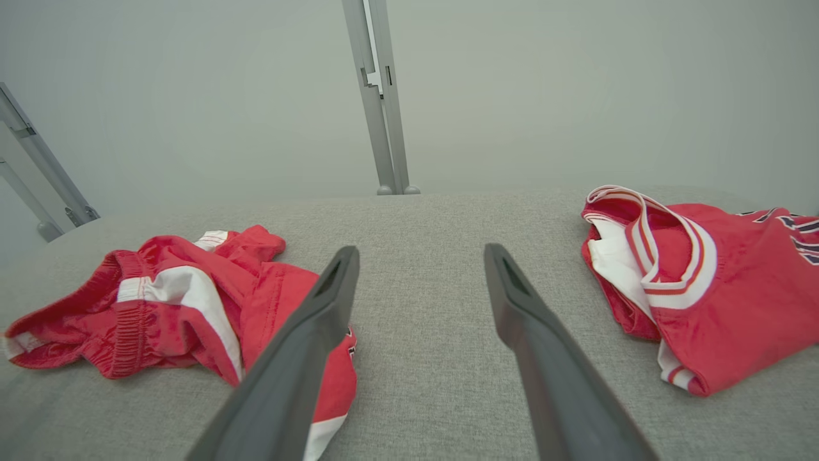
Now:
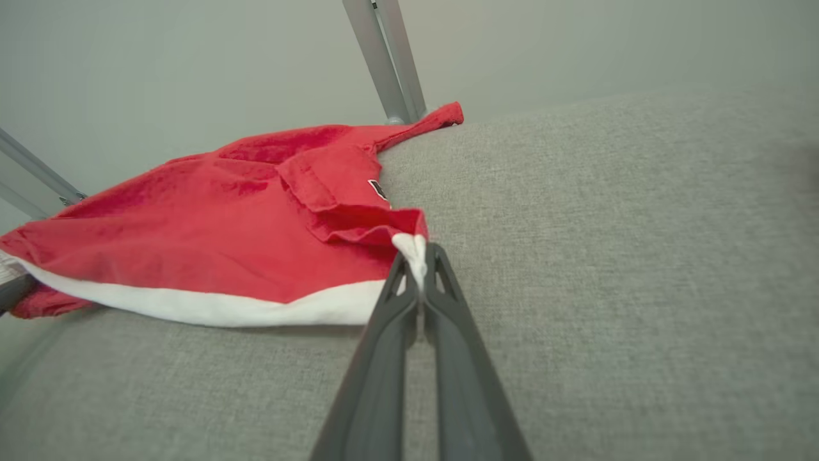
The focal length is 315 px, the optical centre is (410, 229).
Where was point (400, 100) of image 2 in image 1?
[390, 173]
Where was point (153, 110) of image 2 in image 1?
[194, 150]
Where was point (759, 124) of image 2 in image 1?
[564, 205]
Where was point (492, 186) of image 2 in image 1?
[444, 219]
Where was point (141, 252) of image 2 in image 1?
[257, 229]
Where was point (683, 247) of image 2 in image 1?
[515, 244]
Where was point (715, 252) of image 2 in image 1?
[525, 246]
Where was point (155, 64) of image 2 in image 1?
[211, 119]
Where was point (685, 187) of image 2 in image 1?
[523, 225]
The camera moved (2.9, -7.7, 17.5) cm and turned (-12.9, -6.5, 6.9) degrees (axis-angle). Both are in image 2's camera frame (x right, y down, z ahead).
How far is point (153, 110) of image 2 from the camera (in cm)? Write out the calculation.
Match in image 1: (194, 150)
Lens distortion: too large to triangulate
Depth by eye ≈ 62.8 cm
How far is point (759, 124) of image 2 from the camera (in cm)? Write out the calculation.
Match in image 1: (564, 205)
Lens distortion: too large to triangulate
Depth by eye ≈ 15.7 cm
